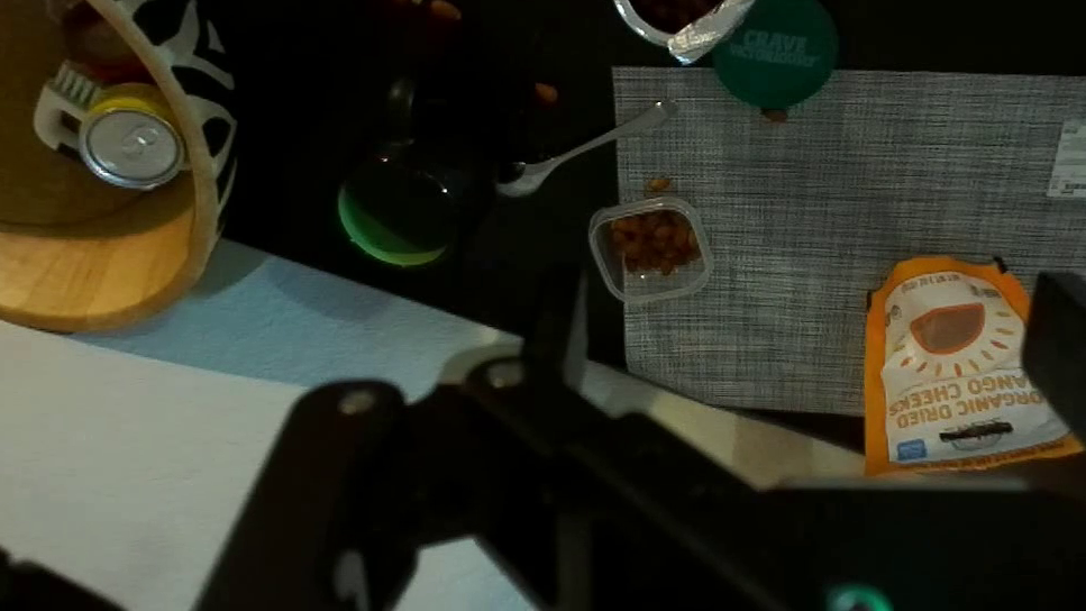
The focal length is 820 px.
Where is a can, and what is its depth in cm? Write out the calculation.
Pixel: (130, 143)
Edges: (131, 83), (131, 188)
Size in pixels = 188 - 83 = 105 px
Actual size ≈ 6.3 cm
Depth = focal length · actual size / size in pixels = 820 · 6.3 / 105 = 49.2 cm
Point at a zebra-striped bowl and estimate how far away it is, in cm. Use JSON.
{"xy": [61, 253], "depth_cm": 60.8}
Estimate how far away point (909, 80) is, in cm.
58.1
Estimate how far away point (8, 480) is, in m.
0.576
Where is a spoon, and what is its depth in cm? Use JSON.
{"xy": [535, 171], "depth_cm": 64.8}
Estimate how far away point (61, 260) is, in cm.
60.5
